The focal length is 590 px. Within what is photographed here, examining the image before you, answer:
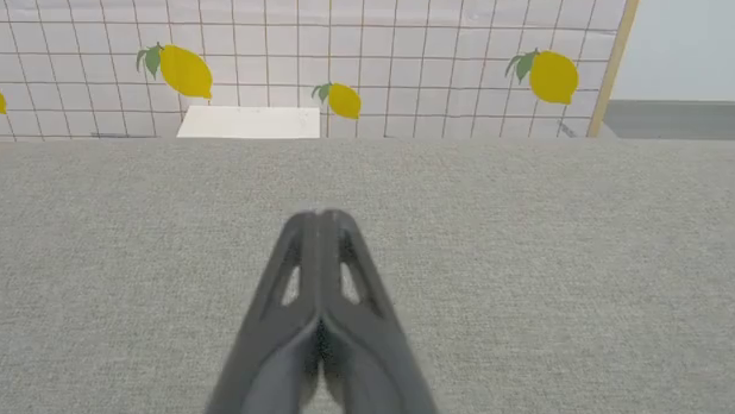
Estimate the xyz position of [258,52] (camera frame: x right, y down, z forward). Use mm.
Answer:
(-175, -248, 914)

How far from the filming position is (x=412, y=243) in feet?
1.157

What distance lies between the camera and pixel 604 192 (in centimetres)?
41.4

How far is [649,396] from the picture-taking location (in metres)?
0.277

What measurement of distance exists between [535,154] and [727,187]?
12.6cm

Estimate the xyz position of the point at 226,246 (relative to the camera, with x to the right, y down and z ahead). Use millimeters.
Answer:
(-84, 23, 341)

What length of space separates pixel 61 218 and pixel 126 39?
0.616 m

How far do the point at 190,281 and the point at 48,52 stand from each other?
29.94 inches

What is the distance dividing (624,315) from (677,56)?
1014mm

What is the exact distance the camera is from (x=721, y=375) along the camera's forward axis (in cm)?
28.9

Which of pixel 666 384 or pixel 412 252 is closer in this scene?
pixel 666 384

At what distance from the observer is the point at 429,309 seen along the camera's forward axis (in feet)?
1.014

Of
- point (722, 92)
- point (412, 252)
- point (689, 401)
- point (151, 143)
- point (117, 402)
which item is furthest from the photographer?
point (722, 92)

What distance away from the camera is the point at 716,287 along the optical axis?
0.339 meters

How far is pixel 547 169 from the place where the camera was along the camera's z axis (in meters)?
0.439

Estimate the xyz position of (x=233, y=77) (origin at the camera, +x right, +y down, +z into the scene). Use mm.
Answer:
(-221, -214, 936)

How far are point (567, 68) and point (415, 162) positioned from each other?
0.630 metres

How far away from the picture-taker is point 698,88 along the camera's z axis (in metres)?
1.205

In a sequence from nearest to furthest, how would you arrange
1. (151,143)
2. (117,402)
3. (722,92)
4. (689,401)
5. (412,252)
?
(117,402)
(689,401)
(412,252)
(151,143)
(722,92)

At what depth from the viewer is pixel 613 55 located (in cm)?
96.3

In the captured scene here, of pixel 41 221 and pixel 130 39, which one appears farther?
pixel 130 39

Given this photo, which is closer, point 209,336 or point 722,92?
point 209,336

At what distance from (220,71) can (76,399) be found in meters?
0.751
